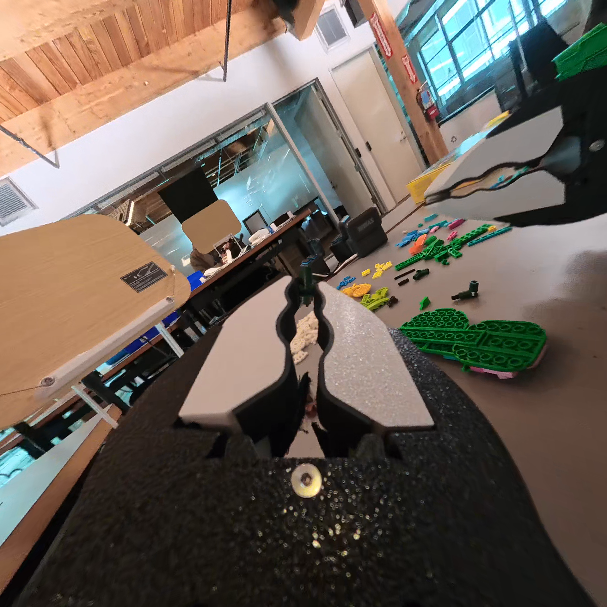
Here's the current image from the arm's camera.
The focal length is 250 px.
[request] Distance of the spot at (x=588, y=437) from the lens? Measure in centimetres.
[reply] Looks like 12.2 centimetres.
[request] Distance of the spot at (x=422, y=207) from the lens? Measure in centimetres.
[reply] Looks like 65.6 centimetres.
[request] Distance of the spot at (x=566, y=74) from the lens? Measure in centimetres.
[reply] Looks like 41.7 centimetres.
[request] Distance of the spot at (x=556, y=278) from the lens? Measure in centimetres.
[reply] Looks like 21.2 centimetres.
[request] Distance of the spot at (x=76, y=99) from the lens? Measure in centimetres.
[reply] Looks like 296.8 centimetres.
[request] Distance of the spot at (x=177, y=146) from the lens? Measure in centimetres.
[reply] Looks like 344.0 centimetres.
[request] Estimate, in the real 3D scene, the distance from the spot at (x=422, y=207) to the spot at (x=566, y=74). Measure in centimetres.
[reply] They're about 29.9 centimetres apart.
